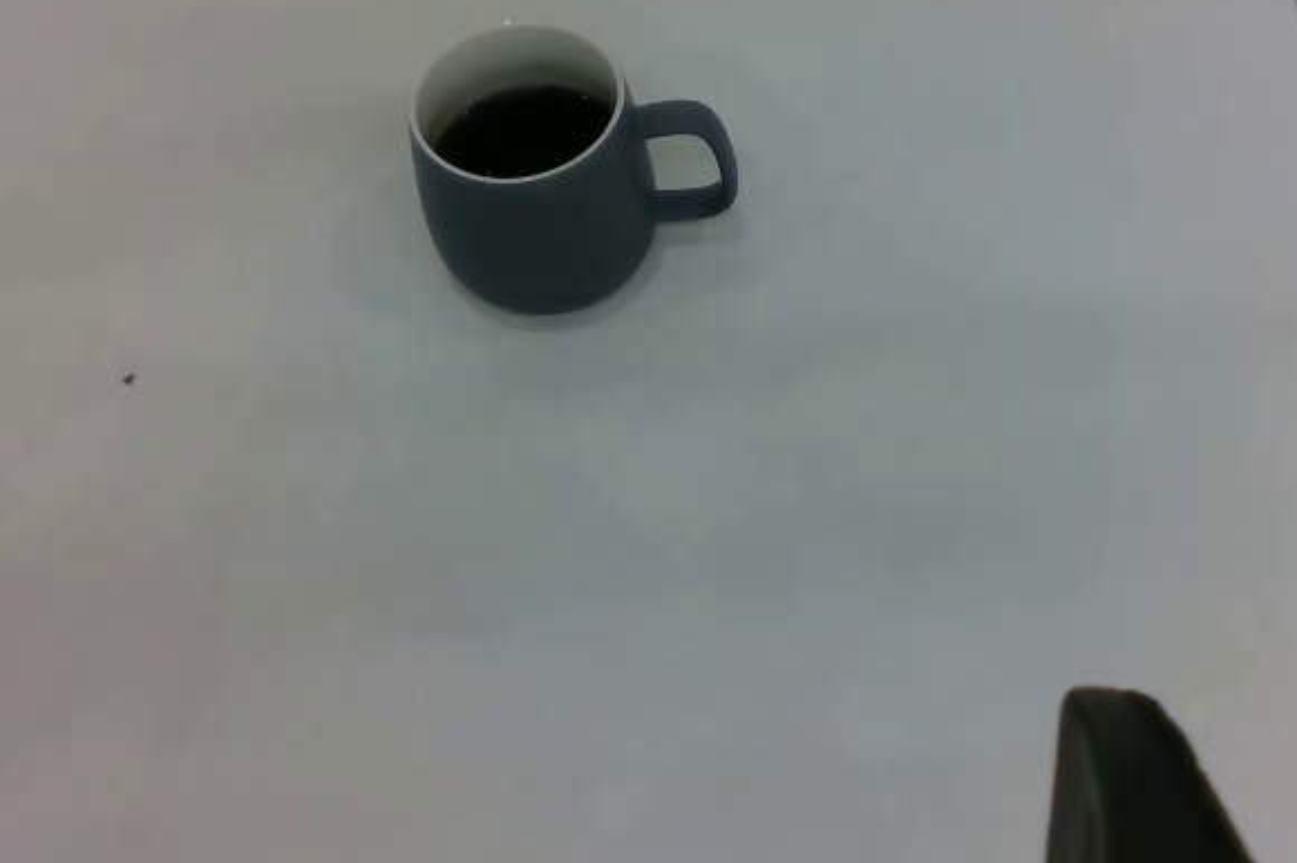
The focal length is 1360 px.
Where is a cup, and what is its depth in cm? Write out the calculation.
Pixel: (540, 233)
Edges: (469, 38), (637, 267)
Span in pixels = √((637 - 469)² + (267 - 38)²) = 284 px
Actual span ≈ 11.5 cm
Distance from the camera = focal length · actual span / span in pixels = 1360 · 11.5 / 284 = 55.1 cm
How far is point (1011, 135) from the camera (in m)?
0.63
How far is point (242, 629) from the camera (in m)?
0.51
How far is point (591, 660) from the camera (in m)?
0.50
